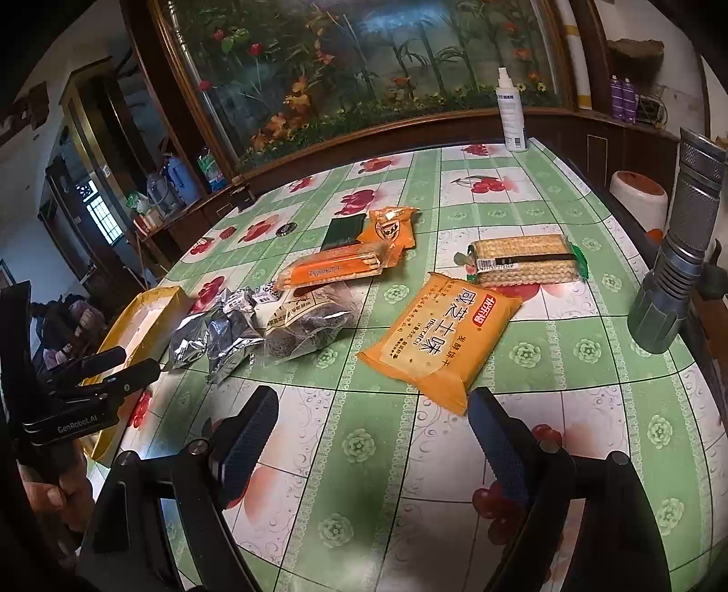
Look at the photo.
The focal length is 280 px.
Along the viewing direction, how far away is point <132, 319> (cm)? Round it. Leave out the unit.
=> 39
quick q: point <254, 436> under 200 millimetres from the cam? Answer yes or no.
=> Yes.
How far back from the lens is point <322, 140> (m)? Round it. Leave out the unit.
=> 1.15
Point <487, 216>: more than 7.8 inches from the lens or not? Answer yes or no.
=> Yes.
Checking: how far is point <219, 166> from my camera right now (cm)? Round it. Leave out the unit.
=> 127
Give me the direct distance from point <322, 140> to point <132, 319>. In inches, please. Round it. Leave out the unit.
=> 46
